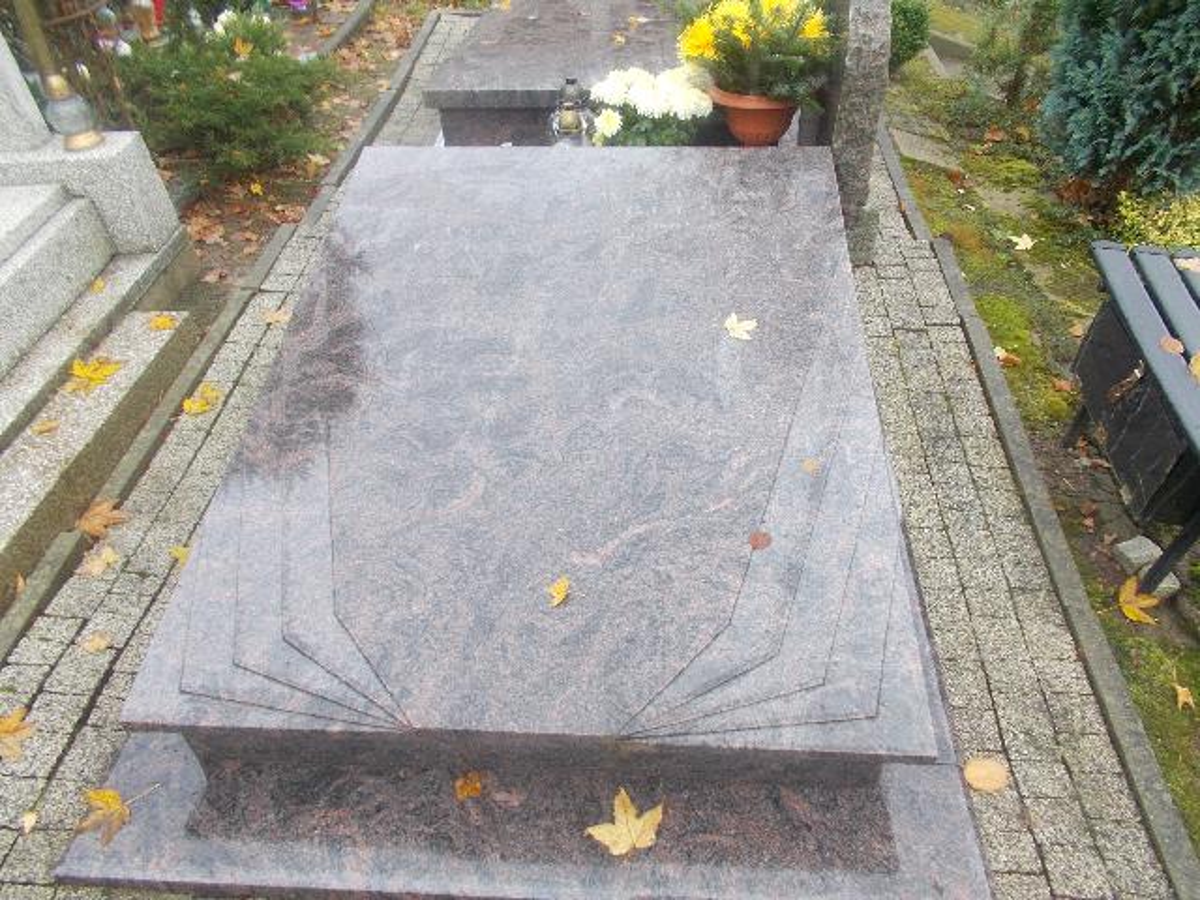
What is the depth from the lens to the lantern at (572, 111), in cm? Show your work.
Edge pixels: (576, 78), (568, 143)
True size across the line of sight ≈ 18.7 cm
Apparent size = sqrt((576 - 568)^2 + (143 - 78)^2) = 65 px
Focal length ≈ 900 px
Depth = focal length * true size / apparent size = 900 * 18.7 / 65 = 258.9 cm
